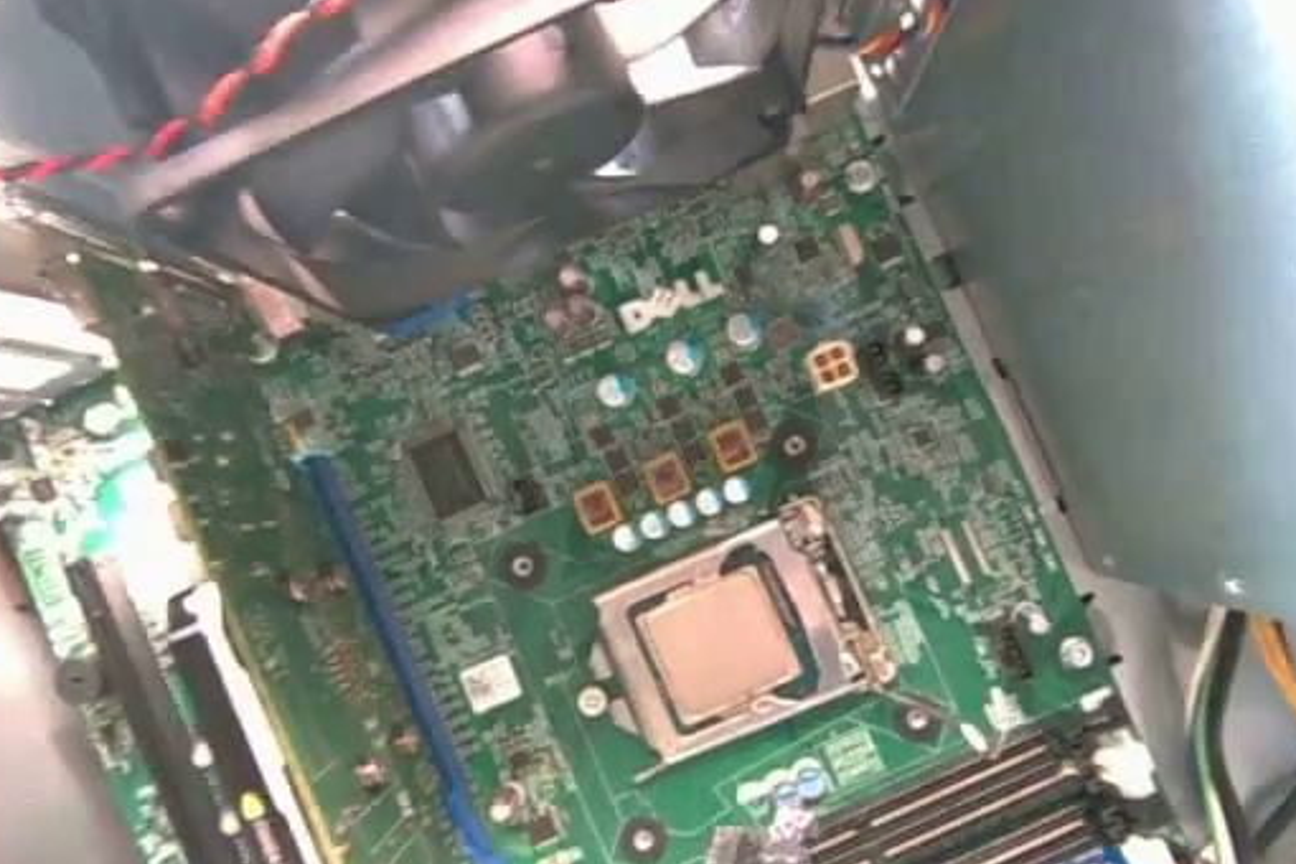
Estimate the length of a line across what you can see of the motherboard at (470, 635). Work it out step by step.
True size ≈ 22.7 cm
Edges: (149, 693), (1047, 532)
Apparent size = √((1047 - 149)² + (693 - 532)²) = 912 px
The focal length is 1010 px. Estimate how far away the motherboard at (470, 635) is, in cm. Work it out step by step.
Depth = focal length · true size / apparent size = 1010 · 22.7 / 912 = 25.1 cm
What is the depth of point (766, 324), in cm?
25.6
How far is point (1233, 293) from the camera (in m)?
0.146
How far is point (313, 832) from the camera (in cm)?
18.5
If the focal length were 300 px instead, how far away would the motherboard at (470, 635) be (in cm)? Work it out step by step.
Depth = focal length · true size / apparent size = 300 · 22.7 / 912 = 7.5 cm
